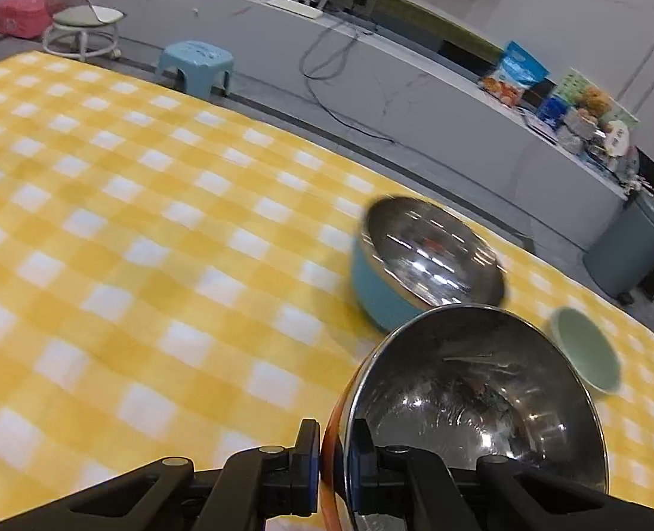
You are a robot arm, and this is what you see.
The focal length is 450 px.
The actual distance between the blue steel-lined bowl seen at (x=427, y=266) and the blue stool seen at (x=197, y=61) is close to 120 centimetres.
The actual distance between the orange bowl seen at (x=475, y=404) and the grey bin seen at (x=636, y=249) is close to 163 centimetres.
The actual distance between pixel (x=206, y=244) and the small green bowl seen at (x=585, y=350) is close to 37 centimetres.
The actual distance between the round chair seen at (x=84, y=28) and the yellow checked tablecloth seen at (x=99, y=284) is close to 138 centimetres.
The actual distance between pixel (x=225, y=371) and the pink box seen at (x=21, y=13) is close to 192 centimetres.
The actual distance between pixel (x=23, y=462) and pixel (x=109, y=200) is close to 23 centimetres.
